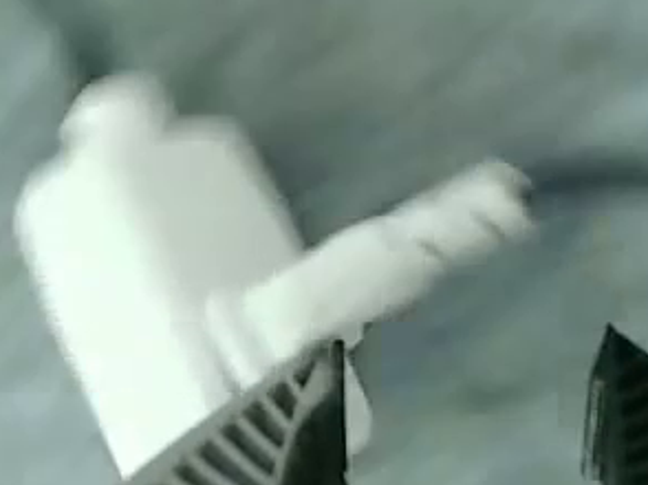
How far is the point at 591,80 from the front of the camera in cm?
13.2

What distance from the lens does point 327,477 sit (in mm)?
116

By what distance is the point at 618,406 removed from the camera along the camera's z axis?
0.353ft

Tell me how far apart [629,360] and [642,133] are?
0.111ft

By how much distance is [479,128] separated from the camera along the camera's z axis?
137mm

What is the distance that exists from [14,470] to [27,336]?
0.073 feet

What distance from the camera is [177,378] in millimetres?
125

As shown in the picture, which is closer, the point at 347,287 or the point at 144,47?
the point at 347,287

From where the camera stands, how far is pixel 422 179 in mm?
141

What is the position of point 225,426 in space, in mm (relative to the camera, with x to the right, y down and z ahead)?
(-10, 20, 110)

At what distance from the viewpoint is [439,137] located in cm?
13.9

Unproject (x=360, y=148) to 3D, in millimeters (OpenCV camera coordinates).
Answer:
(5, -14, 143)

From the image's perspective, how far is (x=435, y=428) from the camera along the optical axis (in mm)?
145

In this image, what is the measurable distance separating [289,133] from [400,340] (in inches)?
1.35

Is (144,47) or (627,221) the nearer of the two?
(627,221)

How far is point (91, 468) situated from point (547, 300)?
78 millimetres

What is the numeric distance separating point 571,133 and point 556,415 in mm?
40

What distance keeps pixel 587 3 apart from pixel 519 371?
52 mm

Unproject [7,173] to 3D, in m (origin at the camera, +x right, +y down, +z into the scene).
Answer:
(-0.049, -0.011, 0.162)

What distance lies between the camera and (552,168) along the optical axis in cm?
13.5

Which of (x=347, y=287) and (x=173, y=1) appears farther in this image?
(x=173, y=1)
